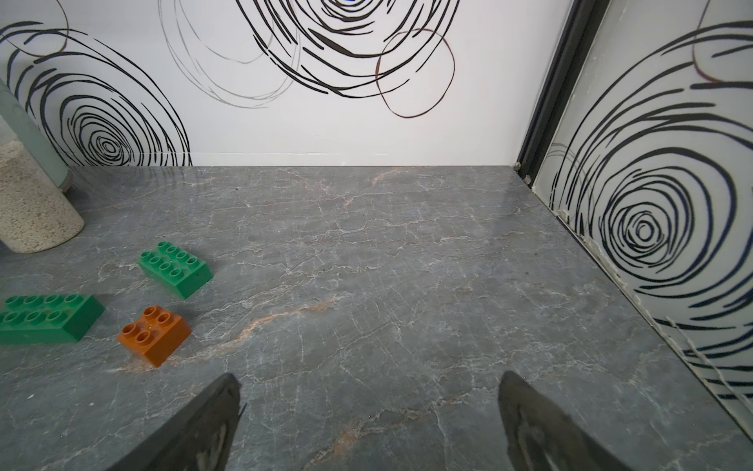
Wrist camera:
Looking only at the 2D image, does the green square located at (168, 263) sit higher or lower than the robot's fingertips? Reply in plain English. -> The green square located at (168, 263) is higher in the 2D image.
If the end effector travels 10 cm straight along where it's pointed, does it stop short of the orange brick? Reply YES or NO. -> NO
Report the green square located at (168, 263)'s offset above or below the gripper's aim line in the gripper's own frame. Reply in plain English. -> Go 4.6 cm down.
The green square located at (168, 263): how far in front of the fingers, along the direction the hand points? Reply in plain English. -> 14.6 cm forward.
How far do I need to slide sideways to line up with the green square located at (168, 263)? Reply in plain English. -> 19.0 cm left or so.
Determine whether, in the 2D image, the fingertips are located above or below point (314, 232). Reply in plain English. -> In the 2D image, the fingertips are below point (314, 232).
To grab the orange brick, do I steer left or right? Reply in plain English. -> Left.
